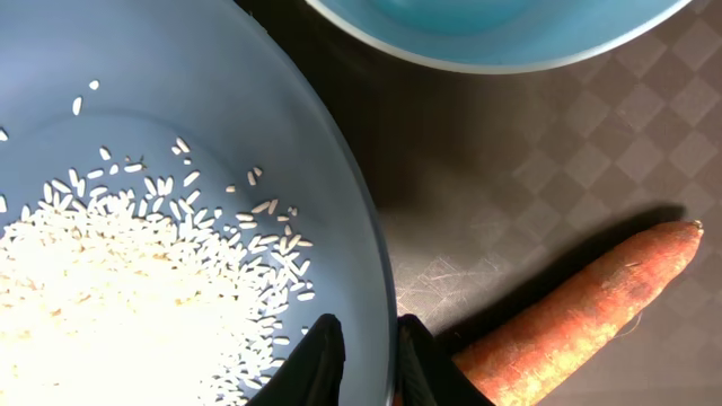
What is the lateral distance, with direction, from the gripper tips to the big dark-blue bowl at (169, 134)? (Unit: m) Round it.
0.07m to the left.
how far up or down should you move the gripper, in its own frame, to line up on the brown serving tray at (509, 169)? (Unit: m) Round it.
0.03m up.
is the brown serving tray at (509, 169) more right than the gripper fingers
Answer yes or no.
Yes.
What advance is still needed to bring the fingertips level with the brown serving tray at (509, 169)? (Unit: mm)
47mm.
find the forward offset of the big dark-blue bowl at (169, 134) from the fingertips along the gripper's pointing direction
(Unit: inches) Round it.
2in.
